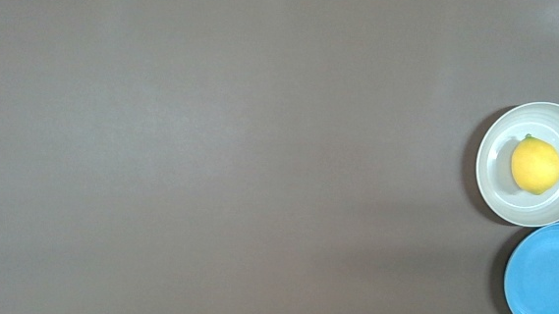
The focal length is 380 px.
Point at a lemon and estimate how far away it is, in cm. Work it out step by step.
Position in the image: (536, 161)
Edge pixels: (524, 189), (547, 143)
Span in pixels = √((547 − 524)² + (189 − 143)²) = 51 px
Actual span ≈ 7.5 cm
Depth = focal length × actual span ÷ span in pixels = 380 × 7.5 ÷ 51 = 55.9 cm
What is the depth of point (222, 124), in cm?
59.8
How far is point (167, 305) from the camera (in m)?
0.627
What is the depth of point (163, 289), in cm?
62.3
